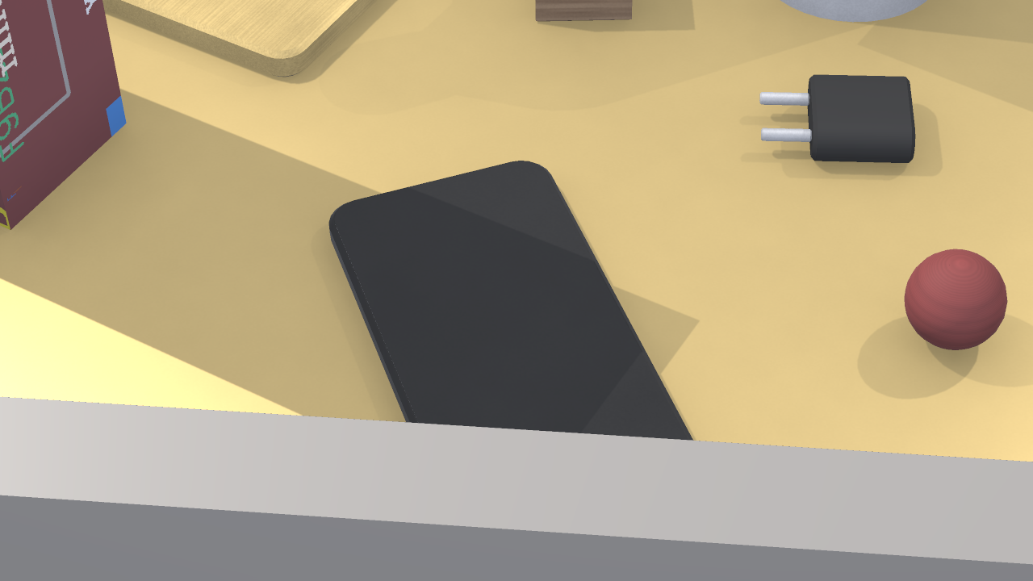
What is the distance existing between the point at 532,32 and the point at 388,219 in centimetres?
11.7

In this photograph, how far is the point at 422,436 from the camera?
1.111 ft

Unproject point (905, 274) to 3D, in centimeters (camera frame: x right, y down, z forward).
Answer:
(12.5, -0.5, 69.4)

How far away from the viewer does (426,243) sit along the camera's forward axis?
0.696 meters

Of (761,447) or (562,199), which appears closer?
(761,447)

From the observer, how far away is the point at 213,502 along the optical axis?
1.083 ft

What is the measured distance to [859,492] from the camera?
0.329 meters

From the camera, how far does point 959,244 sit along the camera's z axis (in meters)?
0.703

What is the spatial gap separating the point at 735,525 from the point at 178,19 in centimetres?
49.6

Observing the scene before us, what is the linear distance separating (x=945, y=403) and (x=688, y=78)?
0.170 meters

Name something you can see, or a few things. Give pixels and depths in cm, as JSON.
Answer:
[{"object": "plug", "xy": [851, 119], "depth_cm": 72.5}, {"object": "phone", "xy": [497, 309], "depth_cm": 67.5}]

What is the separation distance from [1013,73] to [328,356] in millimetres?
270

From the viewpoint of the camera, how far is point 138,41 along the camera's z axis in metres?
0.786

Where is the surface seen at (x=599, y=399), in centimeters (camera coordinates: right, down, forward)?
(2.5, 3.3, 64.7)

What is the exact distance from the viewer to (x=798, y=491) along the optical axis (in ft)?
1.081

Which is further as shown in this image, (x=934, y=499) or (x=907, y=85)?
(x=907, y=85)

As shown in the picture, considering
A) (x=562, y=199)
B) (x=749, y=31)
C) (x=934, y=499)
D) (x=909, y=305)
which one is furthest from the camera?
(x=749, y=31)

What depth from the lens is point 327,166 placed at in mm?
736
